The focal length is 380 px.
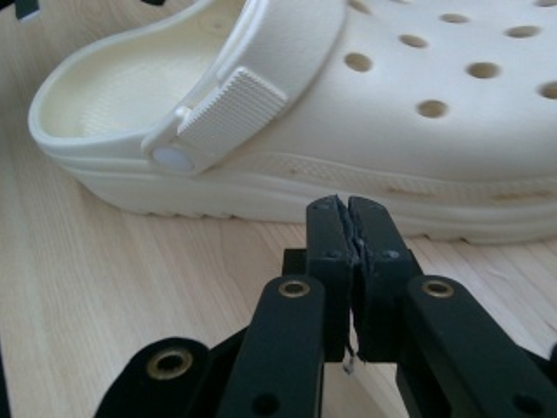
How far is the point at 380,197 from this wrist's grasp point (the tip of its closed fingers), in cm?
4.1

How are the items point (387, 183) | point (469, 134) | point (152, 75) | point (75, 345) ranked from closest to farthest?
point (469, 134), point (387, 183), point (75, 345), point (152, 75)

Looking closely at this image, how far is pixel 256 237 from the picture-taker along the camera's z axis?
0.185 metres

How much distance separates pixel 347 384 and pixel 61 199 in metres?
0.192

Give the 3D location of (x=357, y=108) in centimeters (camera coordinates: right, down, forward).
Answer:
(2.7, -3.4, 12.6)

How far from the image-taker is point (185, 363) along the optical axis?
0.059 meters

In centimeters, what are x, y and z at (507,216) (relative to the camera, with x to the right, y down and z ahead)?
(8.9, 0.3, 13.9)

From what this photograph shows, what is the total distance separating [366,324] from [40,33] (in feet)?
1.207

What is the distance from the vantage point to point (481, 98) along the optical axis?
0.401 feet

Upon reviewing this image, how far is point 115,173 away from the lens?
0.182 metres

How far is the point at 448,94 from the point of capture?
12.4 centimetres

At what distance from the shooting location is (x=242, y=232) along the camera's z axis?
0.616ft

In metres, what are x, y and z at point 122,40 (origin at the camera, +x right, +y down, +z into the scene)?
(-0.084, -0.091, 0.213)

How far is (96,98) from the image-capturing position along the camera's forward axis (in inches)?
8.40

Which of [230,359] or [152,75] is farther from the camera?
[152,75]

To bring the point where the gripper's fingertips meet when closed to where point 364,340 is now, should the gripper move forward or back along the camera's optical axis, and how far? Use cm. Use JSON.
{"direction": "back", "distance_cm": 3.3}

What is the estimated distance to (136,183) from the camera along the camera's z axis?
184 millimetres

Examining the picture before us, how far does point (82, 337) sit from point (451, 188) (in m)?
0.179

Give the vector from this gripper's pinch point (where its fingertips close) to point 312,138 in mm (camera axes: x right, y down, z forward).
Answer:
(-7, -32, 25)

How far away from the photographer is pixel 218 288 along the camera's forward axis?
0.178 metres

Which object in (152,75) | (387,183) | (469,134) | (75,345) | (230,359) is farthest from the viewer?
(152,75)

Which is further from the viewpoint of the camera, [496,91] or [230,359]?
[496,91]

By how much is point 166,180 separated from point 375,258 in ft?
0.410

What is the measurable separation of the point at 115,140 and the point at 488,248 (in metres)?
0.163

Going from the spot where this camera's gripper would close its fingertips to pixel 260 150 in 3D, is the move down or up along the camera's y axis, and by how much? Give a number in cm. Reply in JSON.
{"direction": "up", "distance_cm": 2.9}

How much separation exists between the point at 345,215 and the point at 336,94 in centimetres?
4.7
